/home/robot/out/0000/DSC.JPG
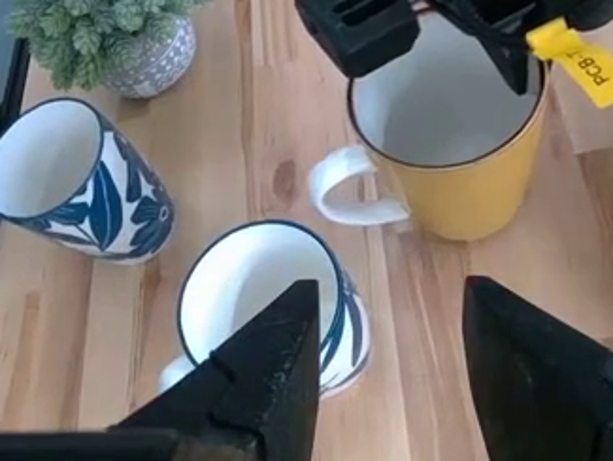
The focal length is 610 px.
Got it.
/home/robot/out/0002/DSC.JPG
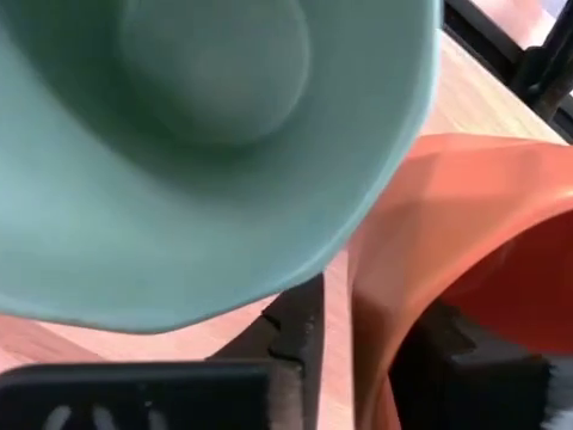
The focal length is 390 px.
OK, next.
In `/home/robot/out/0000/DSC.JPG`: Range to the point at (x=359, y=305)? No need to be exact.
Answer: Roughly 32cm
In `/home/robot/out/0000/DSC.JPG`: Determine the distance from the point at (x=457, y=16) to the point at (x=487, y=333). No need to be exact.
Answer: Roughly 19cm
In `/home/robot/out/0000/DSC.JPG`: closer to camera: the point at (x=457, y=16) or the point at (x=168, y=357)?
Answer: The point at (x=457, y=16)
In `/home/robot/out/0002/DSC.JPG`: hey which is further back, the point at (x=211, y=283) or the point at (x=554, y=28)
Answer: The point at (x=554, y=28)
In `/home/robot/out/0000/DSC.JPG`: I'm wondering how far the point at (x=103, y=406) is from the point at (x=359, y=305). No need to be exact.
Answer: Roughly 21cm
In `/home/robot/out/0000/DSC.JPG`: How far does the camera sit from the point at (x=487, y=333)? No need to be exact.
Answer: Roughly 9cm
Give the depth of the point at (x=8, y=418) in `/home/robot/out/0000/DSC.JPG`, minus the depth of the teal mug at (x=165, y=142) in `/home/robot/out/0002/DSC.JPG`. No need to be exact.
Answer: 31cm
